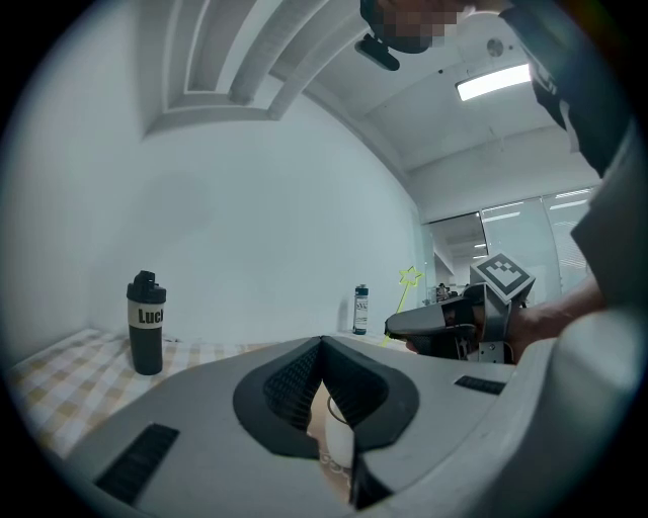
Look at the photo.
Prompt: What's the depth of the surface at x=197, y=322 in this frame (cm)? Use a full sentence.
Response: The range from the camera to the surface at x=197, y=322 is 38.9 cm.

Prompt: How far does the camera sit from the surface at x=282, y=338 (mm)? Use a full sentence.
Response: In camera coordinates, the surface at x=282, y=338 has a depth of 574 mm.

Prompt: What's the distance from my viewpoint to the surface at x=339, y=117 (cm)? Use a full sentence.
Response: The surface at x=339, y=117 has a depth from the camera of 138.1 cm.

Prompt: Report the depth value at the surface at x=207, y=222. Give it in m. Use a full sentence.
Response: The range from the camera to the surface at x=207, y=222 is 0.447 m.

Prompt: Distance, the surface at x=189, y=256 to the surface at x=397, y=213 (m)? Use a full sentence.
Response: A straight line from the surface at x=189, y=256 to the surface at x=397, y=213 would be 1.749 m long.

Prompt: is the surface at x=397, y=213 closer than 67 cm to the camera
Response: no

